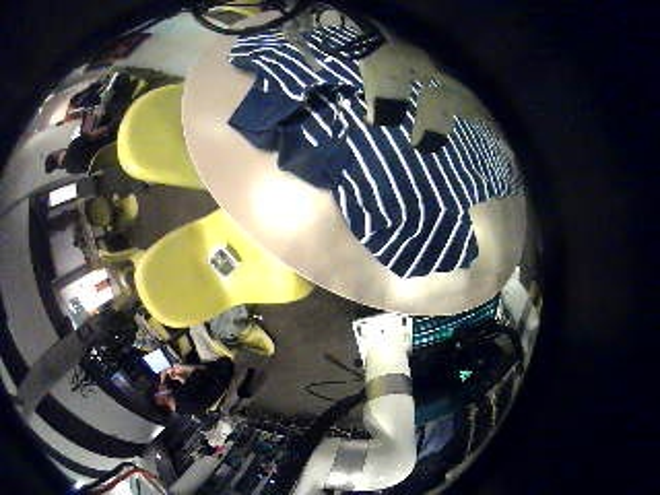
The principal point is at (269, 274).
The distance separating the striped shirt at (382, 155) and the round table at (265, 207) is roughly 18.8 centimeters.
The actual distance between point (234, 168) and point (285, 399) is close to 302.4 centimeters.
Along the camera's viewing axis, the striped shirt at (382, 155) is 13.2 centimeters out.
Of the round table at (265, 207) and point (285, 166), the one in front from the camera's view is point (285, 166).
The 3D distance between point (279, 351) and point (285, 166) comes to 179.9 centimeters.
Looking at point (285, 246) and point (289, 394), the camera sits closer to point (285, 246).
